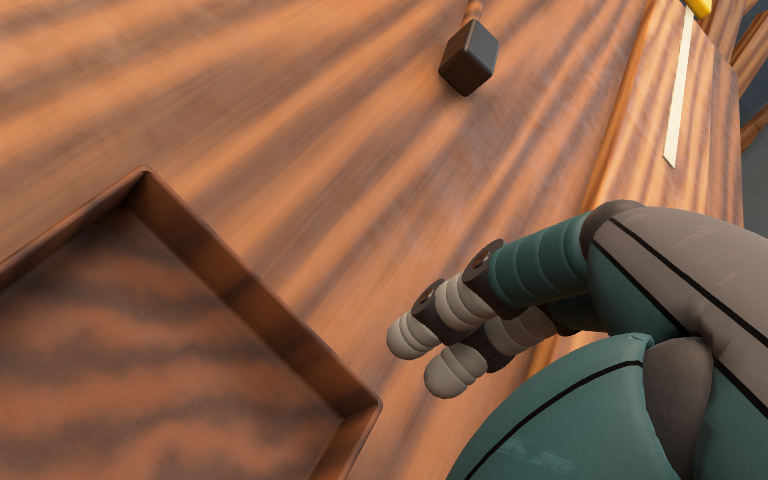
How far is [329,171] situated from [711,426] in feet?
1.61

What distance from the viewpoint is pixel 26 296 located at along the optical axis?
1.131 ft

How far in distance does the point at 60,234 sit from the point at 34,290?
0.04 m

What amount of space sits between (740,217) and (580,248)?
124.0 centimetres

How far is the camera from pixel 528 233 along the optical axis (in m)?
0.71

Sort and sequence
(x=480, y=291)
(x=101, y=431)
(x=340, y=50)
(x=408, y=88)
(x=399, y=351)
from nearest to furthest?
(x=480, y=291)
(x=399, y=351)
(x=101, y=431)
(x=340, y=50)
(x=408, y=88)

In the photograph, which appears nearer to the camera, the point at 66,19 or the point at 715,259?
the point at 715,259

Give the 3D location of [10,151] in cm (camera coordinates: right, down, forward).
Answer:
(-20.5, -4.9, 37.9)

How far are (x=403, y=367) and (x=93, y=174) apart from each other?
0.805 ft

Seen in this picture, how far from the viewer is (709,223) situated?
0.10 m

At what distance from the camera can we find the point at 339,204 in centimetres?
53.7

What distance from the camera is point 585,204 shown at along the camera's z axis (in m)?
0.80

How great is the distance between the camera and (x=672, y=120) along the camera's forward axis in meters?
1.09

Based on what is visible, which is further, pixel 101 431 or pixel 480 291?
pixel 101 431

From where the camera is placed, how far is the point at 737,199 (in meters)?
1.25

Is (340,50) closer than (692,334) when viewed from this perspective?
No

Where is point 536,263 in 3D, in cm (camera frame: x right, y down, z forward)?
(2.9, 0.5, 13.3)

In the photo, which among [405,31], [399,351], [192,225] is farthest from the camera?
[405,31]

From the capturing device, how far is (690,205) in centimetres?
97.7

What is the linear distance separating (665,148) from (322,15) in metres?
0.60

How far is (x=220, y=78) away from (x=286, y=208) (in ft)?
0.37

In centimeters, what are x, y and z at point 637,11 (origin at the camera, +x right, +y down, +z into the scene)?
(51.6, -46.5, 140.5)

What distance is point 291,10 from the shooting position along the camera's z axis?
61.5cm
